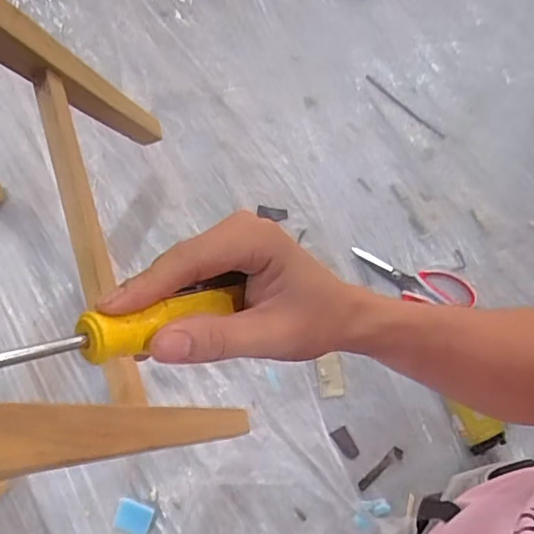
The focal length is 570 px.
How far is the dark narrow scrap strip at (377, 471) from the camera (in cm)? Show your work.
Opposite edges: (360, 491), (402, 449)
Actual size ≈ 8.1 cm
Size in pixels = √((402 − 360)² + (491 − 449)²) = 59 px
Distance from the camera = focal length × actual size ÷ size in pixels = 570 × 8.1 ÷ 59 = 78.3 cm
